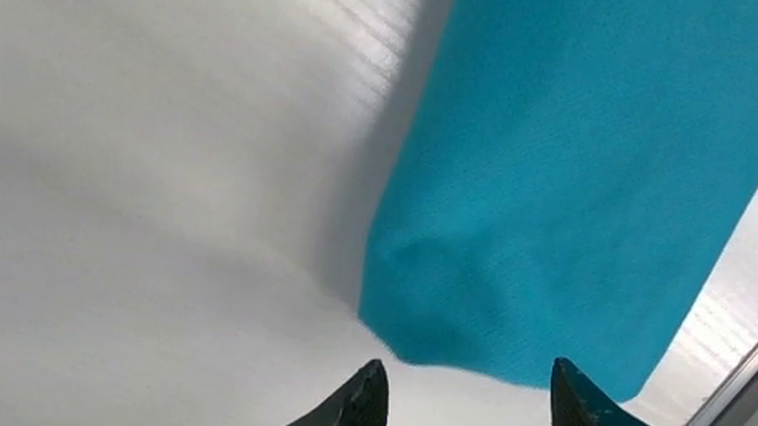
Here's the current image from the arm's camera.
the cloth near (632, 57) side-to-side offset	right by 4.7 cm
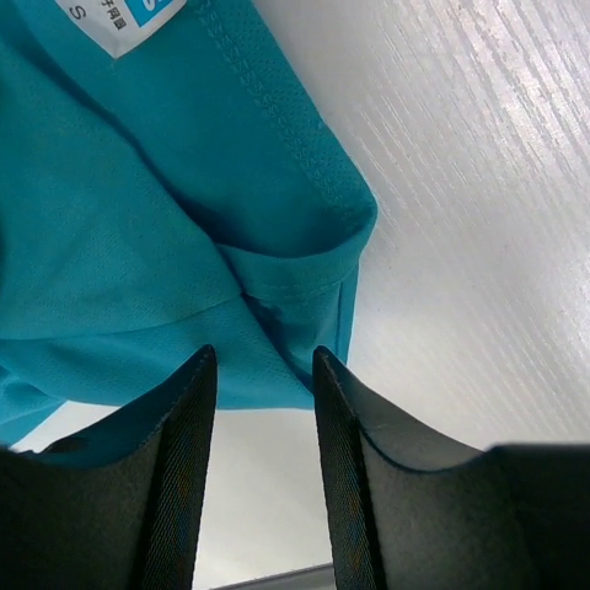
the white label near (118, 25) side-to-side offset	left by 3.6 cm
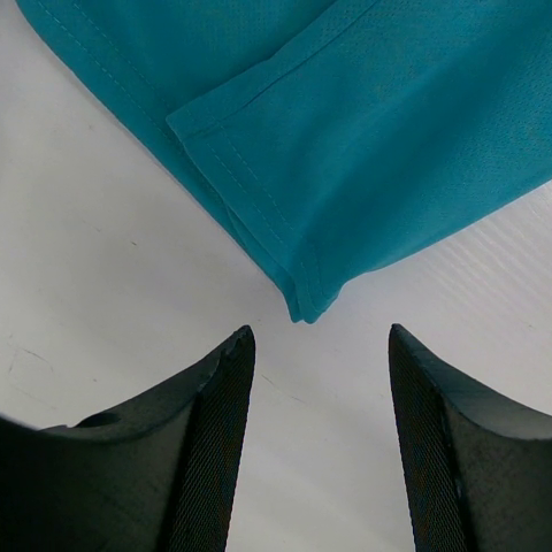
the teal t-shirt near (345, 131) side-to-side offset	right by 1.0 cm
